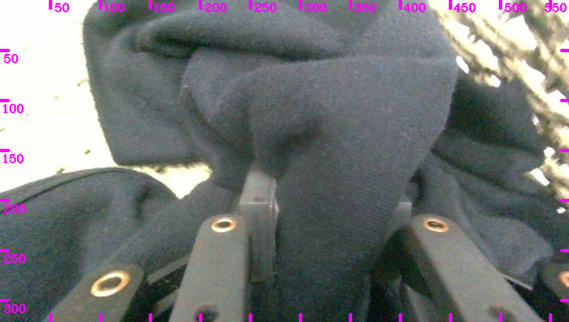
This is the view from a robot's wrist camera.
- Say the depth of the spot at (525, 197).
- Maybe 0.143 m.
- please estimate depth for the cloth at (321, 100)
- That's 0.067 m.
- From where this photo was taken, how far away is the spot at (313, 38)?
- That's 0.091 m.
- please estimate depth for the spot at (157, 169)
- The spot at (157, 169) sits about 0.159 m away.
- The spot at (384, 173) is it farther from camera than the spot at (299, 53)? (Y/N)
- N.
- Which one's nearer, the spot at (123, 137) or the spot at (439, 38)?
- The spot at (439, 38) is nearer the lens.
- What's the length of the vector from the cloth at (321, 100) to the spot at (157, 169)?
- It comes to 0.122 m.
